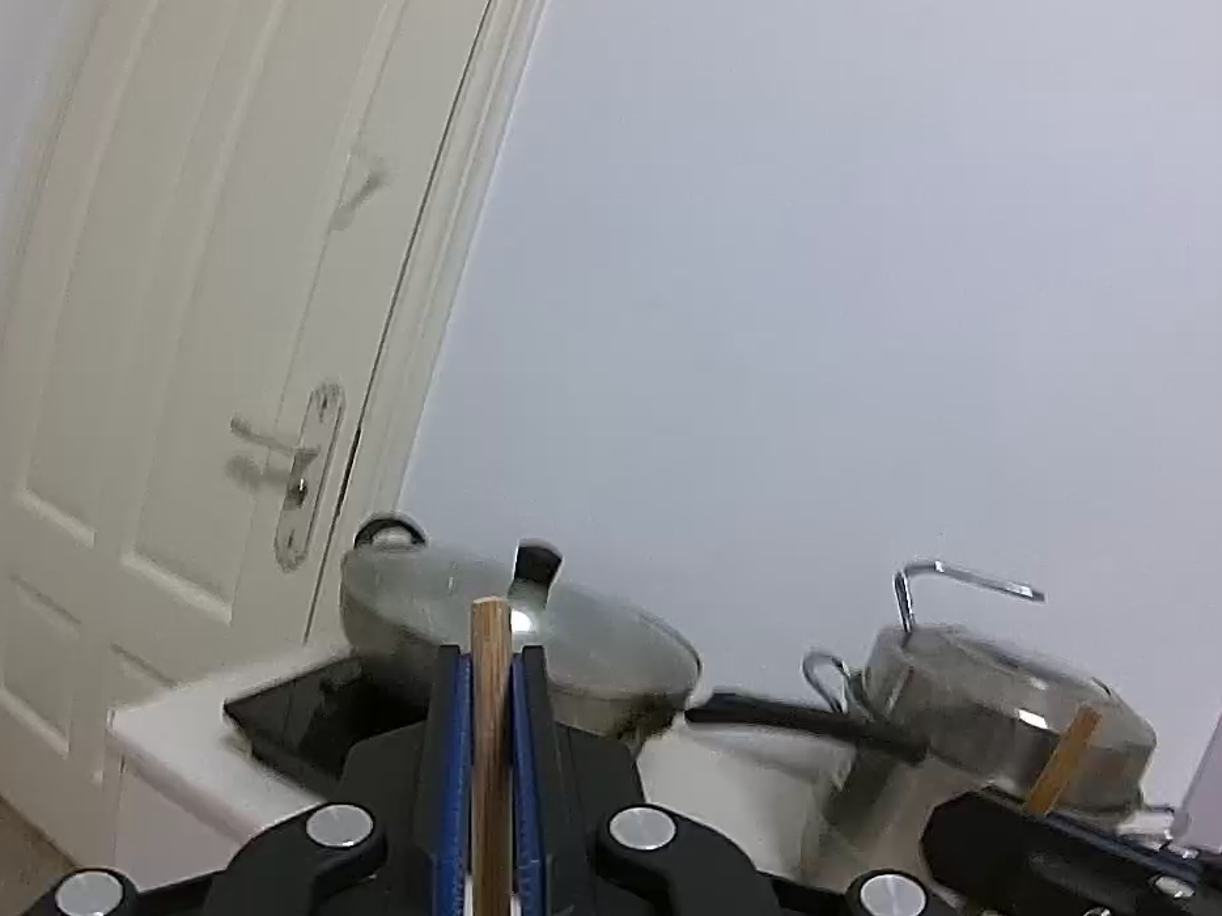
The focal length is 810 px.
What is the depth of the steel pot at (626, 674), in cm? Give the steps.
Physical span ≈ 30.2 cm
Opposite edges: (340, 592), (698, 670)
Span in the image = √((698 - 340)² + (670 - 592)²) = 366 px
Depth = focal length × physical span / span in the image = 810 × 30.2 / 366 = 66.8 cm
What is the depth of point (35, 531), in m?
1.268
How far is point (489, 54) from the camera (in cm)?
94.5
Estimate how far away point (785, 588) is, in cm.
83.3
